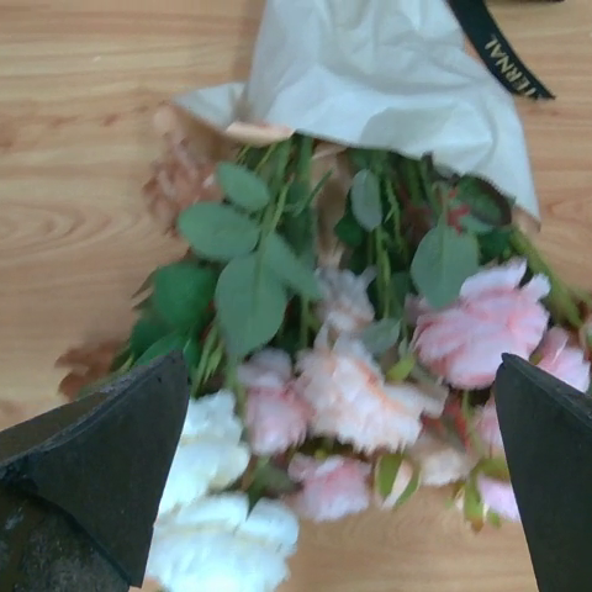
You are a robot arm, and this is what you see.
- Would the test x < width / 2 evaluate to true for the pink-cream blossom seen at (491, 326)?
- no
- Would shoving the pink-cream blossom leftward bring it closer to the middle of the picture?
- yes
